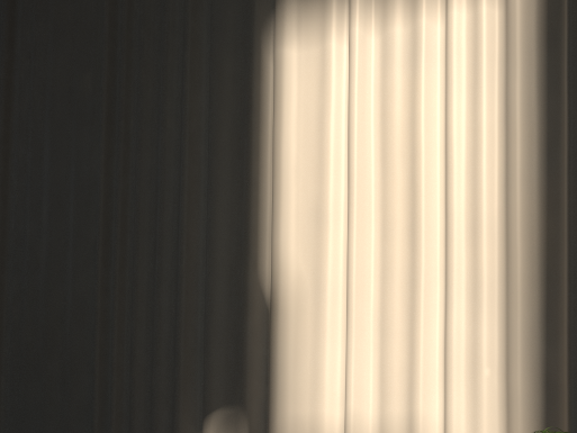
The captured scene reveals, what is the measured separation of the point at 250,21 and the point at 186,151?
0.98 m

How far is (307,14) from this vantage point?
7.01 meters

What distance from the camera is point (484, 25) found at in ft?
20.7

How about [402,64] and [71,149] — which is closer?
[402,64]

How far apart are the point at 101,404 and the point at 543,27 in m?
3.96

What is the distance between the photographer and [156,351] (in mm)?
7086

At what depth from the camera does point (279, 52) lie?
7.00 metres

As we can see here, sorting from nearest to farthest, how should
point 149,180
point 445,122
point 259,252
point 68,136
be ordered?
point 445,122, point 259,252, point 149,180, point 68,136

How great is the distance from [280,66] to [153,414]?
2574 millimetres

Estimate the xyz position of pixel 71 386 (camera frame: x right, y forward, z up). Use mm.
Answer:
(-1677, 7475, -1296)

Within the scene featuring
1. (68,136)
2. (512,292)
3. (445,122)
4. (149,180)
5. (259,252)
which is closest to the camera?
(512,292)

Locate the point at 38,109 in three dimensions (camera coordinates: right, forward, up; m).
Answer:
(-2.03, 8.21, 0.86)

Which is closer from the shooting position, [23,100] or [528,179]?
[528,179]

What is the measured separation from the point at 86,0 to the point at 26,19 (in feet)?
2.21

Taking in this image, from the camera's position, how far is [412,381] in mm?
6033

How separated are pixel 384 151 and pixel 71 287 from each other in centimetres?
274

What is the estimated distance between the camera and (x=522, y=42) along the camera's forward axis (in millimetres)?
6149

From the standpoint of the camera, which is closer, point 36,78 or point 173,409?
point 173,409

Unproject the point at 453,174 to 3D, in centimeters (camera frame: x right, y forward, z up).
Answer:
(99, 617, 24)

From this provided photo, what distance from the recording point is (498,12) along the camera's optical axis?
20.8ft

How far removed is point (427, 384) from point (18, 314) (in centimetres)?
362

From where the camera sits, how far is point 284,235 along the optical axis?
6710 millimetres

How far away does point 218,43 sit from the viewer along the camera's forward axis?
7315mm
